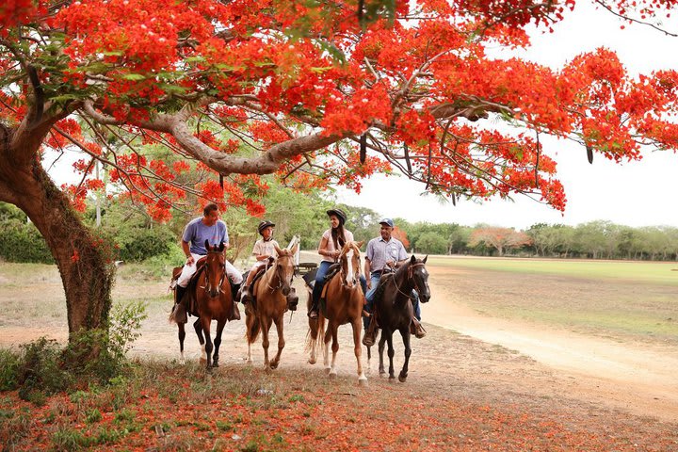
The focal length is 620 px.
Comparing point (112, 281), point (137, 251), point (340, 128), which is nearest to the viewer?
point (340, 128)

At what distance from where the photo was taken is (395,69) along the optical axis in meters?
8.60

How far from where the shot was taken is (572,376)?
1116cm

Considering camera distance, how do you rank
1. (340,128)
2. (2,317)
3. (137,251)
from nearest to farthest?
(340,128)
(2,317)
(137,251)

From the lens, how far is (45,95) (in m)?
6.53

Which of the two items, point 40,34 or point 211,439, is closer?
point 211,439

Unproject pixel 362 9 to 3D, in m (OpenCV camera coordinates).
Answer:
(0.13, -1.22, 3.51)

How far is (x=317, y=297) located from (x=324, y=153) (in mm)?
2672

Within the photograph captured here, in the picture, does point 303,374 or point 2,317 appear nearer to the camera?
point 303,374

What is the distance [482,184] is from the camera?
392 inches

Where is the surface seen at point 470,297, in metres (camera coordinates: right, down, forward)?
(6.50, 3.52, 30.89)

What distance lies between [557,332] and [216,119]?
11.9m

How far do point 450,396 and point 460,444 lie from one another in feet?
8.01

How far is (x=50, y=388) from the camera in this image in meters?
7.61

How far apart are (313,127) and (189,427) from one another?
176 inches

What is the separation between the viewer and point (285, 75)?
21.0ft

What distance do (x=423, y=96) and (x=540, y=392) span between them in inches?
210

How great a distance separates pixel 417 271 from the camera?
9430 millimetres

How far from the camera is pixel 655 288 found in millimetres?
37656

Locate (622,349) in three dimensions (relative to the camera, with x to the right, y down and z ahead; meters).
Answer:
(6.75, 2.95, 14.86)

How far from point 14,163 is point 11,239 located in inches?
1215

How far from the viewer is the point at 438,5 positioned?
924 cm

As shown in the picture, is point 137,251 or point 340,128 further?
point 137,251
